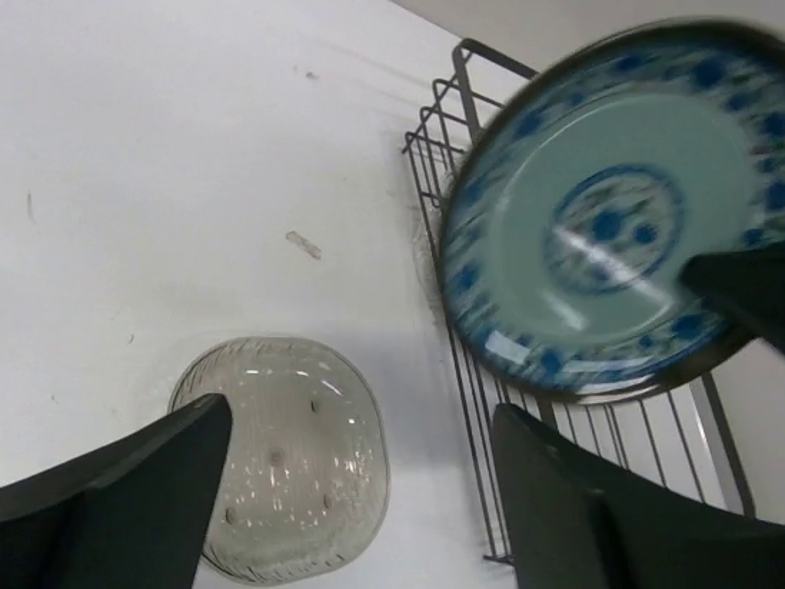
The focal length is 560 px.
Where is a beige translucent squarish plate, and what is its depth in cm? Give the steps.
Location: (305, 482)
Edges: (259, 338), (311, 576)
Apparent size = sqrt((311 - 259)^2 + (576 - 338)^2) = 244 px
Physical size ≈ 15.0 cm
Depth = focal length * physical size / apparent size = 560 * 15.0 / 244 = 34.4 cm
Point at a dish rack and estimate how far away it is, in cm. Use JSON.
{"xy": [448, 127], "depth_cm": 57.4}
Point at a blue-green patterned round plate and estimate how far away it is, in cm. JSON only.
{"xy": [661, 149], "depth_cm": 19.4}
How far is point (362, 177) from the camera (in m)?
0.474
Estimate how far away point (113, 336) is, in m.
0.312
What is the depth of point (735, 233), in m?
0.213
